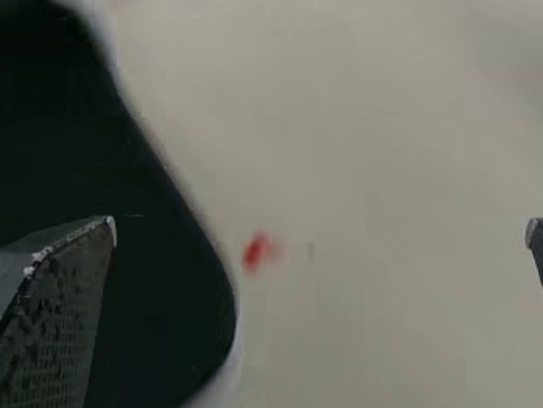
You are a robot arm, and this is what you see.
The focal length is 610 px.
In the comparison between the spot at pixel 83,310 and the spot at pixel 302,251, the closer to the camera is the spot at pixel 83,310.
The distance of the spot at pixel 302,251 from the spot at pixel 83,310 is about 113 millimeters.
Along the camera's viewing axis, the spot at pixel 66,329 is 79 millimeters out.
